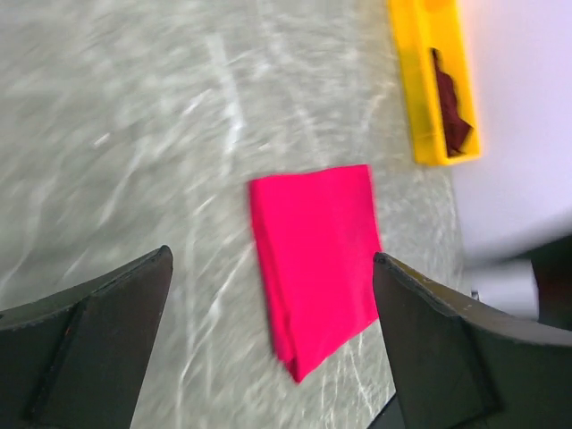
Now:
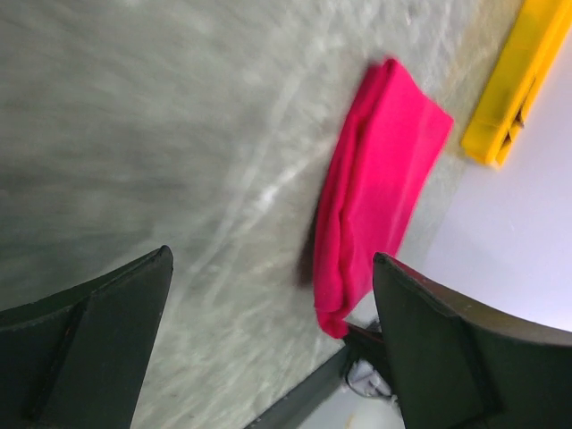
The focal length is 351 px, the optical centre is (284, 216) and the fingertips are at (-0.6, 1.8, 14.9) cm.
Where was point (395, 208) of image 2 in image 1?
[345, 261]
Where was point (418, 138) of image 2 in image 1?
[333, 203]
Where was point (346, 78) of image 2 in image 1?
[232, 210]
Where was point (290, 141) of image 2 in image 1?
[212, 267]
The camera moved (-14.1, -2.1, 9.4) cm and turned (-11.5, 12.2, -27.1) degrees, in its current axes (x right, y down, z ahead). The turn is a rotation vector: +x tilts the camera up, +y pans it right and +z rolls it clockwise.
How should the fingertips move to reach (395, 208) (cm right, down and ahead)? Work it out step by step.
Match in image 1: (345, 261)
Lens distortion: small
Without the rotation = (345, 261) rotated by (11.5, -12.2, 27.1) degrees = (262, 198)
Disparity in x = 262 - 395 = -133 px
Pixels from centre = 262 - 284 = -22 px
Depth = (focal length × move right - pixels from centre × move ahead) / disparity = (351 × (-14.1) - (-22) × 9.4) / (-133) = (-4949.1 - (-206.8)) / (-133) = -4742.3 / (-133) = 35.7 cm
Right of the camera = (x - centre x) × depth / focal length = (395 - 284) × 35.7 / 351 = 11.3 cm
Down from the camera = (y - centre y) × depth / focal length = (208 - 216) × 35.7 / 351 = -0.8 cm
From the fingertips = (right, down, depth) - fingertips = (11.3, -0.8, 35.7) - (-0.6, 1.8, 14.9) = (11.9, -2.6, 20.8) cm
Between the fingers? no
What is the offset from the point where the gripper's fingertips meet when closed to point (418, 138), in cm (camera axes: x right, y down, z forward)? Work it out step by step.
Match in image 1: (333, 203)
Lens distortion: small
Without the rotation = (333, 203) rotated by (11.5, -12.2, 27.1) degrees = (278, 141)
Disparity in x = 278 - 418 = -140 px
Pixels from centre = 278 - 284 = -6 px
Depth = (focal length × move right - pixels from centre × move ahead) / disparity = (351 × (-14.1) - (-6) × 9.4) / (-140) = (-4949.1 - (-56.4)) / (-140) = -4892.7 / (-140) = 34.9 cm
Right of the camera = (x - centre x) × depth / focal length = (418 - 284) × 34.9 / 351 = 13.3 cm
Down from the camera = (y - centre y) × depth / focal length = (138 - 216) × 34.9 / 351 = -7.8 cm
From the fingertips = (right, down, depth) - fingertips = (13.3, -7.8, 34.9) - (-0.6, 1.8, 14.9) = (13.9, -9.6, 20.0) cm
Between the fingers? no
